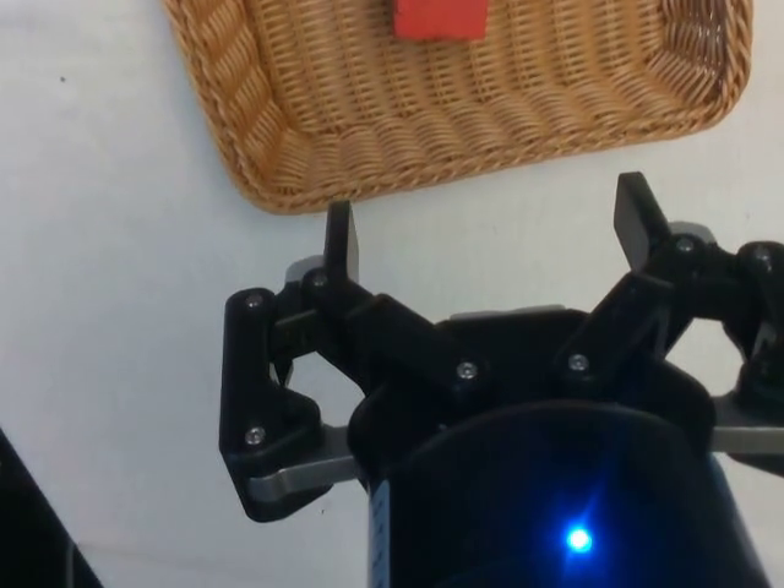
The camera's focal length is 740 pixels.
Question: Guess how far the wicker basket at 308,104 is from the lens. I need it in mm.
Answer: about 466mm

